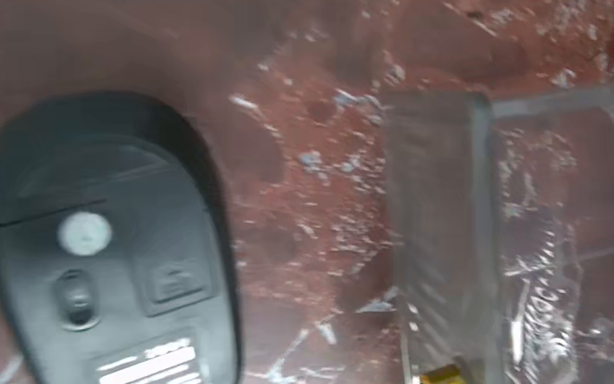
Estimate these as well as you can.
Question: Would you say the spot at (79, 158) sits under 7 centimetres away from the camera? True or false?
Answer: false

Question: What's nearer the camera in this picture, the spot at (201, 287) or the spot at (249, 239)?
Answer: the spot at (201, 287)

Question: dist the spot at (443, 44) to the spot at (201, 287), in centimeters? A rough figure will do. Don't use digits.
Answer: eleven centimetres

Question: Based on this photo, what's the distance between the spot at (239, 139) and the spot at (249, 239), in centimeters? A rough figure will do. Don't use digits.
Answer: three centimetres

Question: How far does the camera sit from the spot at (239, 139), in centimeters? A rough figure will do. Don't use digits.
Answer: seventeen centimetres

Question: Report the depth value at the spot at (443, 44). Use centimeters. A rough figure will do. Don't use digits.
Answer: eighteen centimetres

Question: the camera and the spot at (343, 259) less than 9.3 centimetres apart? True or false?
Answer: false

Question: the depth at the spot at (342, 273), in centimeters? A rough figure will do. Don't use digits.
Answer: nineteen centimetres

